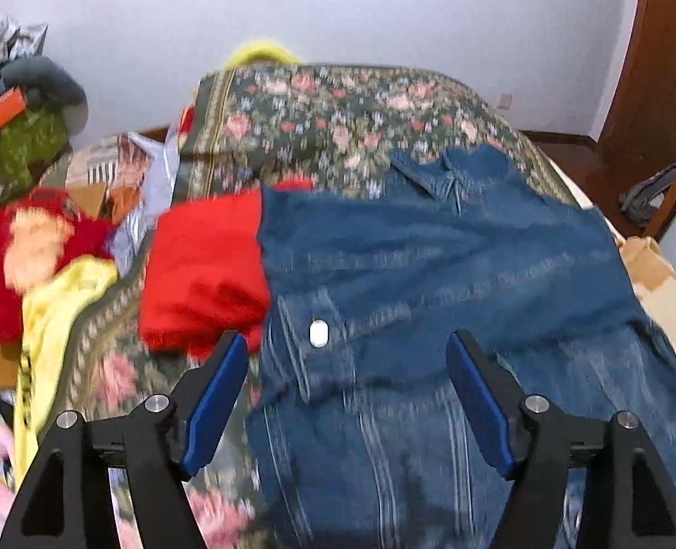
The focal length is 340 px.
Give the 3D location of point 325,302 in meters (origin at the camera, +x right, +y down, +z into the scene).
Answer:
(-0.011, 0.025, 0.311)

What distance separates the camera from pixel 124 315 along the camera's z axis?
0.336 metres

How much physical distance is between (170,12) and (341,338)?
142.6 cm

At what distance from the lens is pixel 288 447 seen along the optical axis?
0.248 m

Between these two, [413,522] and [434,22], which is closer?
[413,522]

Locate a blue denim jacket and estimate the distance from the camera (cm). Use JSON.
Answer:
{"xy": [435, 280], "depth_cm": 33.0}

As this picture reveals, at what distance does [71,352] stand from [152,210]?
0.275m

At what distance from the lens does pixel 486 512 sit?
183 millimetres

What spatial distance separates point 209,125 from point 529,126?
6.193 ft

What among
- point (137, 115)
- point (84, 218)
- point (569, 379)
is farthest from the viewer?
point (137, 115)

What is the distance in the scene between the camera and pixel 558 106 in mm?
1550

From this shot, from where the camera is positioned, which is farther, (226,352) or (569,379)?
(569,379)

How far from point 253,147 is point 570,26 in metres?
1.894

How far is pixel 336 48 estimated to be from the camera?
1.203 meters

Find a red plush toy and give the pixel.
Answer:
(21, 252)

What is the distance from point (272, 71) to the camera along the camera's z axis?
60.6 centimetres

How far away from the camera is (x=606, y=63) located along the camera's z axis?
4.262 ft

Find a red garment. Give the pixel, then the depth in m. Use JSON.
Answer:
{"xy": [203, 268], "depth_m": 0.318}

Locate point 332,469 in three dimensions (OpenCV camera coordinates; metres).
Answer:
(-0.005, 0.155, 0.238)

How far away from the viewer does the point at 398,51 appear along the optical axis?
1.249 m

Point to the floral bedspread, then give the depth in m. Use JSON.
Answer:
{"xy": [347, 125], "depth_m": 0.587}
